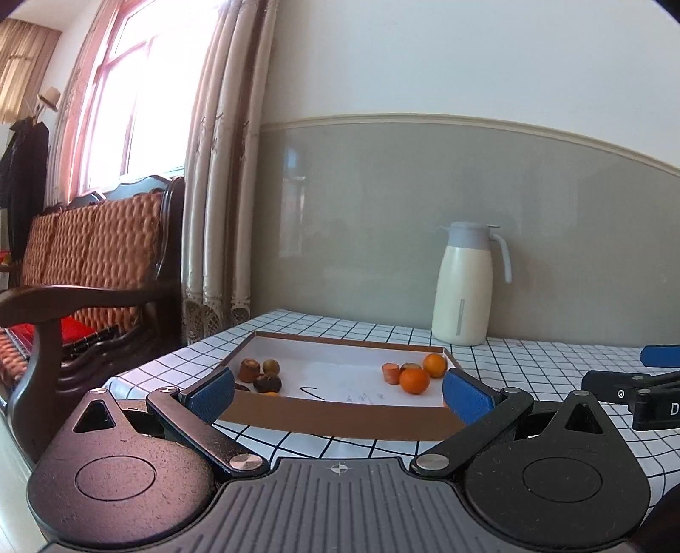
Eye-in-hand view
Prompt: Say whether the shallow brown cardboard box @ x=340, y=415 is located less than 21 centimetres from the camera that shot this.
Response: no

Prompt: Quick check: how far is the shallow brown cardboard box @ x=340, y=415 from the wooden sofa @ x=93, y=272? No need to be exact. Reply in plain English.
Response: The segment joining the shallow brown cardboard box @ x=340, y=415 and the wooden sofa @ x=93, y=272 has a length of 112 centimetres.

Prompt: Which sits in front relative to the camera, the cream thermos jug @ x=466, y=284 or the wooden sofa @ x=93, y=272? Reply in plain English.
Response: Of the two, the cream thermos jug @ x=466, y=284 and the wooden sofa @ x=93, y=272, the one nearest the camera is the cream thermos jug.

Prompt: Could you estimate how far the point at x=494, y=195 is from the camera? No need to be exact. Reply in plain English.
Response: The estimated depth of the point at x=494, y=195 from the camera is 71 centimetres.

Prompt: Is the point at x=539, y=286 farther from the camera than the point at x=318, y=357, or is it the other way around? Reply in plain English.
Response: Of the point at x=539, y=286 and the point at x=318, y=357, the one sitting further away is the point at x=539, y=286.

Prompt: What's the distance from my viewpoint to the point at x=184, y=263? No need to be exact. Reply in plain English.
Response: The distance from the camera to the point at x=184, y=263 is 83 centimetres.

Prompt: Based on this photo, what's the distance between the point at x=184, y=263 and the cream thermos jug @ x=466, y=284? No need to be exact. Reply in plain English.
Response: The segment joining the point at x=184, y=263 and the cream thermos jug @ x=466, y=284 has a length of 74 centimetres.

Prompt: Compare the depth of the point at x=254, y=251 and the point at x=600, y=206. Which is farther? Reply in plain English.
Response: Of the point at x=254, y=251 and the point at x=600, y=206, the more remote from the camera is the point at x=254, y=251.

